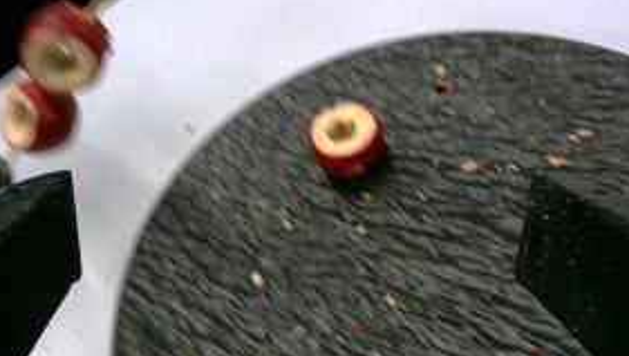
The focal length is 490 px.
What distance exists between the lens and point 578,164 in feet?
0.556

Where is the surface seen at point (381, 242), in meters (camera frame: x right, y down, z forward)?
(0.023, 0.023, 0.180)

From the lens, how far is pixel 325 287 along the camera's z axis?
175 millimetres

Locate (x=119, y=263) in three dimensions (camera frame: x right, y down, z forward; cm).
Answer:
(-9.5, 4.2, 22.9)

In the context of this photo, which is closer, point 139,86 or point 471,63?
point 471,63

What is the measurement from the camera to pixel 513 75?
197mm

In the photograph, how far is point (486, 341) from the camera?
0.148 meters

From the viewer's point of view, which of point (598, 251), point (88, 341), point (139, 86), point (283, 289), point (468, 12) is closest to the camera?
point (598, 251)

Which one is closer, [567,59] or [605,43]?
[567,59]

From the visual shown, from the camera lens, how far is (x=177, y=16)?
0.382m

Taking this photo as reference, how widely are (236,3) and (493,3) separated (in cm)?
18.8

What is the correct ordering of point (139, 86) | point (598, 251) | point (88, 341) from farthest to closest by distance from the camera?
point (139, 86), point (88, 341), point (598, 251)

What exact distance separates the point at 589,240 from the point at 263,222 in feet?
0.443

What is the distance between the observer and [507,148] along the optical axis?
0.184 metres

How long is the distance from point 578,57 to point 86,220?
24.3 centimetres

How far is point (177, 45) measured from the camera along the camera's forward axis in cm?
35.0

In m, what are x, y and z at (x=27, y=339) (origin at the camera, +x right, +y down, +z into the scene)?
(-0.044, 0.025, 0.070)

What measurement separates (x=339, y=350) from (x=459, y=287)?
4.3cm

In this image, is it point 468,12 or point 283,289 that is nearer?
point 283,289

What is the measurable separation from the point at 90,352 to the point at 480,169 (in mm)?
175

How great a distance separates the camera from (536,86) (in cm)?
19.0

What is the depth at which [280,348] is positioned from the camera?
0.544 feet

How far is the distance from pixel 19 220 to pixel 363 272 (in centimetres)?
12.5
